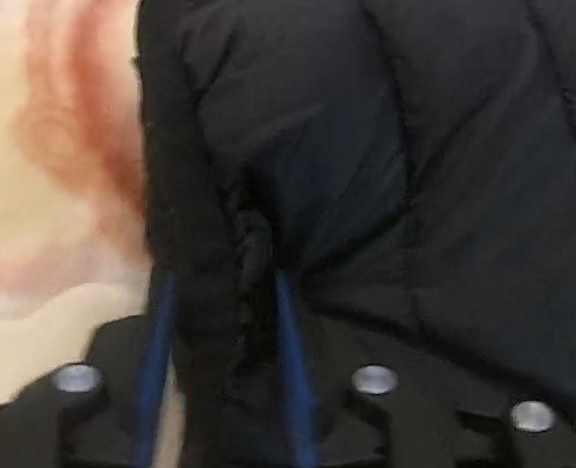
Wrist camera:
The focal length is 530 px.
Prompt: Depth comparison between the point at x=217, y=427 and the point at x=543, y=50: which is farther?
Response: point at x=543, y=50

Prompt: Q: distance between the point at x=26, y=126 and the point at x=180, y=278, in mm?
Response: 102

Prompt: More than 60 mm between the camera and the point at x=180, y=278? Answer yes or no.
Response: Yes

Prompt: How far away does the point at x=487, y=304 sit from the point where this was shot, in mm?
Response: 130

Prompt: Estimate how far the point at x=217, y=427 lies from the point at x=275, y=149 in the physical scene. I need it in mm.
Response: 65

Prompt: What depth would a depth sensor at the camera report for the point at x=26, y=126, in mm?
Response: 177

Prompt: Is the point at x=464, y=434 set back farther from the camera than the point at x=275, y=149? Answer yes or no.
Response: No

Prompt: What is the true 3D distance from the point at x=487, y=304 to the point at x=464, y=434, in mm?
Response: 60

